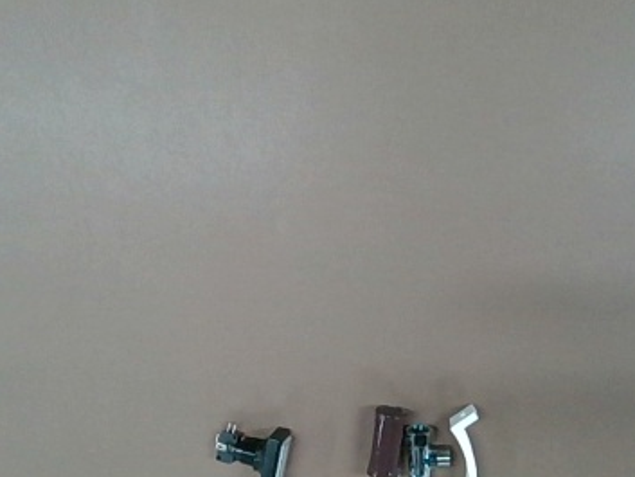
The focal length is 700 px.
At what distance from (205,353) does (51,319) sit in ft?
0.470

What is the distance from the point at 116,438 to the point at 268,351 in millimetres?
166

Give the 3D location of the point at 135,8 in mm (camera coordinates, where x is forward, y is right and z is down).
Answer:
(611, -151, -190)

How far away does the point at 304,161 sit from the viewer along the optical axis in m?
0.609

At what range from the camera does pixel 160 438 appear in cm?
63.4

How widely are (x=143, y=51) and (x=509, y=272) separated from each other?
365 mm

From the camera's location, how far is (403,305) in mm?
609

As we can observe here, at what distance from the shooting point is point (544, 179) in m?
0.594

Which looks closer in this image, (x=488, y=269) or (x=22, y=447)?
(x=488, y=269)

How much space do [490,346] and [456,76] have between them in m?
0.233

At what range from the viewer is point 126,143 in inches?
24.36

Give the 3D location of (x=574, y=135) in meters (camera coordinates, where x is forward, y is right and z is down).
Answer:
(0.590, 0.217, -0.086)

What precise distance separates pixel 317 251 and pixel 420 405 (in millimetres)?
166

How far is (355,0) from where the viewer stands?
1.959 ft

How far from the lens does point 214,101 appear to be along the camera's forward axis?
61.1 centimetres

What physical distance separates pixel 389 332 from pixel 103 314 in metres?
0.257

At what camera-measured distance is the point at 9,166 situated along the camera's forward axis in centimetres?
62.8

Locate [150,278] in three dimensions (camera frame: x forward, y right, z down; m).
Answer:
(0.625, -0.148, 0.036)

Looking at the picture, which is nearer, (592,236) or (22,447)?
(592,236)

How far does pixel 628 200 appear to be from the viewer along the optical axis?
589 mm
